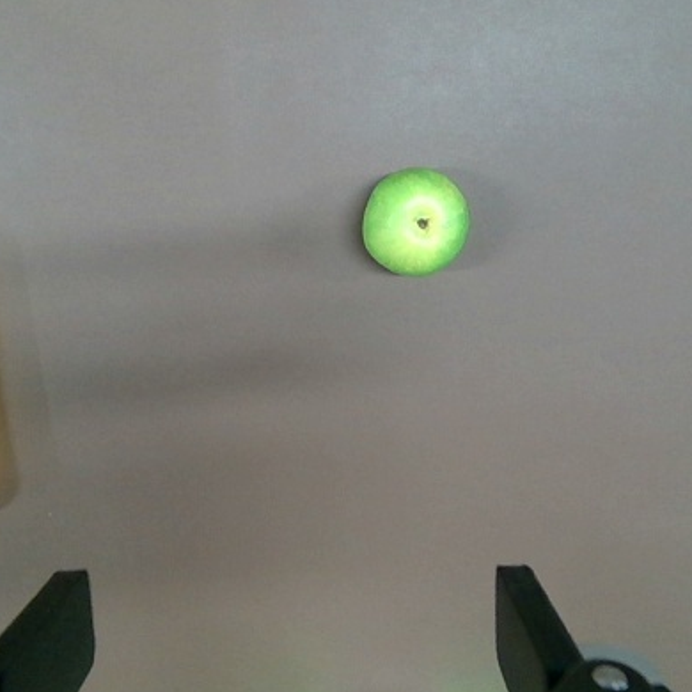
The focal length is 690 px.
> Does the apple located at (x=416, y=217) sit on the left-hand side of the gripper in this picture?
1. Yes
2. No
2.
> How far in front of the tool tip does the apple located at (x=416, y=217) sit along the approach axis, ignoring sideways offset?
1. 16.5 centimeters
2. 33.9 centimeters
2.
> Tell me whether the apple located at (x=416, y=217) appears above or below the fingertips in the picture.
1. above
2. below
1.
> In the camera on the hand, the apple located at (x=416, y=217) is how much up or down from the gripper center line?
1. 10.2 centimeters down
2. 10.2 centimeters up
2.
